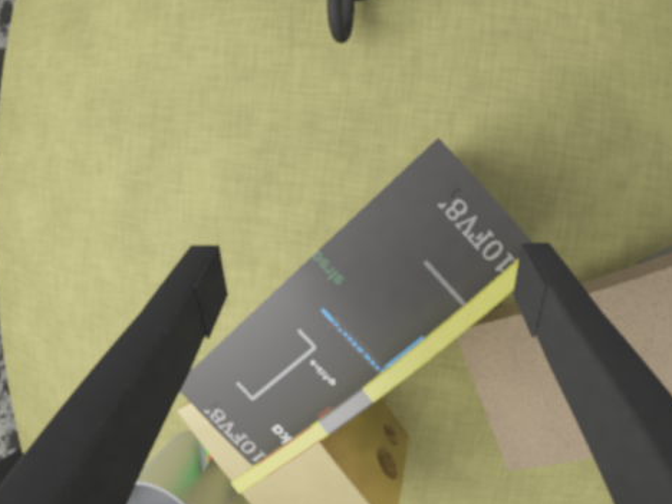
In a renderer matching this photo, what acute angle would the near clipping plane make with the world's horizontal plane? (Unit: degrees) 16°
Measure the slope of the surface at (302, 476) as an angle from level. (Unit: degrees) 0°
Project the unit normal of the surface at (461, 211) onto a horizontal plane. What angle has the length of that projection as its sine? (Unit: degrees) 0°
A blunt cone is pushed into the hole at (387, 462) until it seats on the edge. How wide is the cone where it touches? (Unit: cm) 3 cm
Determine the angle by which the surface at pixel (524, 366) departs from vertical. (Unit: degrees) 72°
